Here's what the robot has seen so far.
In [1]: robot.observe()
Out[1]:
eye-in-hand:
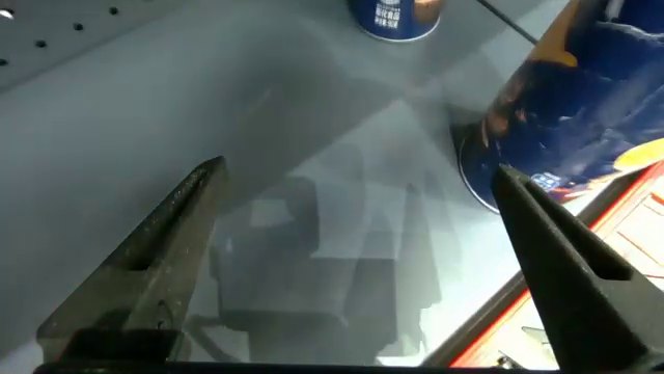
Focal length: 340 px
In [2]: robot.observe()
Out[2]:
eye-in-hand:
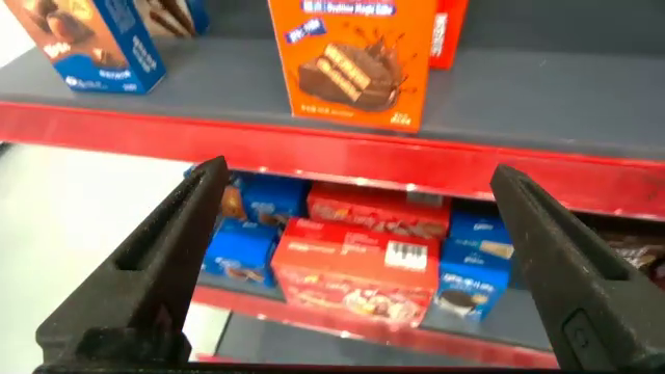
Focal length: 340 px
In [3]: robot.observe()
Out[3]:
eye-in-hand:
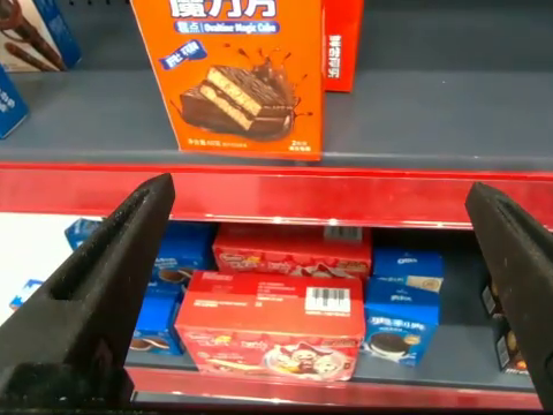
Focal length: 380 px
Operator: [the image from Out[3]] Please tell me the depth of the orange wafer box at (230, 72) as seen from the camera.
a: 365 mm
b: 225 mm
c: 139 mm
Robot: b
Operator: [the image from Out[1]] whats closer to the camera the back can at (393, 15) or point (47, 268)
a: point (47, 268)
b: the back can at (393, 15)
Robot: a
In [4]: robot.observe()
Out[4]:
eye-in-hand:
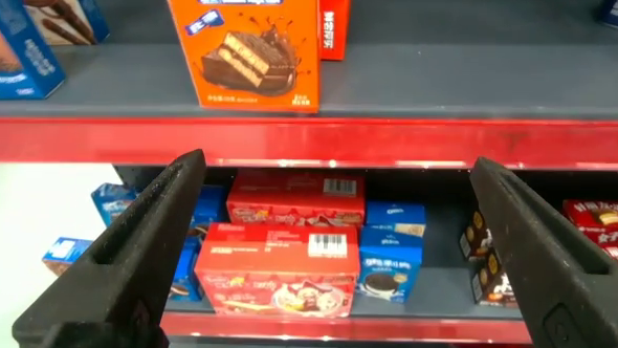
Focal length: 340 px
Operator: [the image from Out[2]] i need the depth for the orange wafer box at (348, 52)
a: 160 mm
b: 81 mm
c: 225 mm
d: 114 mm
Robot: c
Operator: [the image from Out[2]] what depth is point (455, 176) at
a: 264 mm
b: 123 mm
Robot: a
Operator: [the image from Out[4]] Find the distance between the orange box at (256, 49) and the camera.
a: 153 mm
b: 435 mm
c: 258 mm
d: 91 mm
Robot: c
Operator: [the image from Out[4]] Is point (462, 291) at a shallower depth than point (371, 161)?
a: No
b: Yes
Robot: a
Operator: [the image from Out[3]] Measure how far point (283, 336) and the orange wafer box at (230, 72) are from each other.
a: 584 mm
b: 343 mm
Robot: b
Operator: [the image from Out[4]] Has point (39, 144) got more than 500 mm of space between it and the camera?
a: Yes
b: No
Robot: b
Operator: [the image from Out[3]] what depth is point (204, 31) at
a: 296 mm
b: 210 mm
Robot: b
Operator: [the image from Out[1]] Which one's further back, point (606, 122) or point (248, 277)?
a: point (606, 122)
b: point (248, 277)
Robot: b
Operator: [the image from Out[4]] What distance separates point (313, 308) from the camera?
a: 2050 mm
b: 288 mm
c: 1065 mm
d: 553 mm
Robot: d
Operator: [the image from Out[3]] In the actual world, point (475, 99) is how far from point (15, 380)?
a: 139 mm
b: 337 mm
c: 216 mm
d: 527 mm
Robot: b
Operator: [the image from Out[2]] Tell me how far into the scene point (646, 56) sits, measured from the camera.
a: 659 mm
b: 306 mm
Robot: b
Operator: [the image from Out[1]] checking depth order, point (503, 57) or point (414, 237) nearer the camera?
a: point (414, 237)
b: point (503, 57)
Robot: a
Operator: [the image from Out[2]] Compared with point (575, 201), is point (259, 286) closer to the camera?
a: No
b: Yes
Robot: a
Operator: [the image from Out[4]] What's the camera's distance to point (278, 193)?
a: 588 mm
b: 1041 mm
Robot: a
